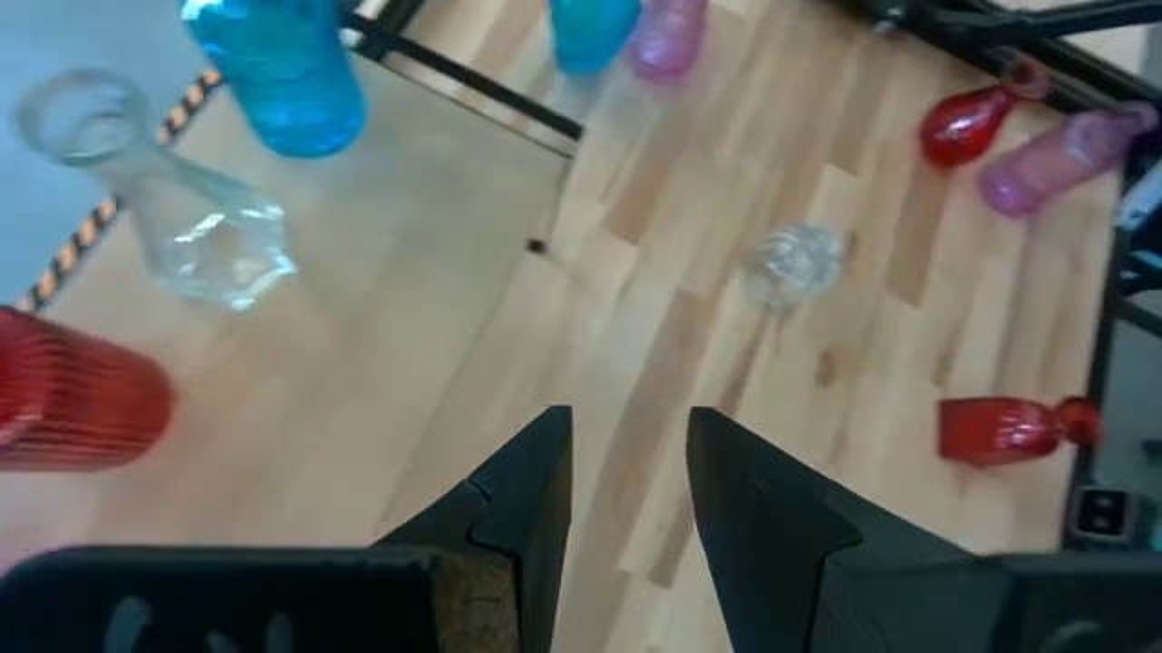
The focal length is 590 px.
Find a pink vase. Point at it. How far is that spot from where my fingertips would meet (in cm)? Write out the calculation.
Where the fingertips would meet: pixel (639, 434), depth ≈ 11.0 cm
Pink vase: pixel (1072, 153), depth ≈ 52.6 cm
Forward = object depth - fingertip depth = 52.6 - 11.0 = 41.6 cm
Right of the fingertips ≈ 43.1 cm
Down from the fingertips ≈ -18.1 cm
Straight-line distance = sqrt(forward^2 + right^2 + down^2) = sqrt(41.6^2 + 43.1^2 + (-18.1)^2) = 62.6 cm
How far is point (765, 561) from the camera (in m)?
0.073
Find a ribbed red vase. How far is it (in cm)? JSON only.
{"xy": [86, 392], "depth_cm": 22.6}
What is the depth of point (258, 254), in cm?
30.9
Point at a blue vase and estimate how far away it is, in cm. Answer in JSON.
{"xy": [267, 38], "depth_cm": 25.1}
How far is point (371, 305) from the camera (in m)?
0.319
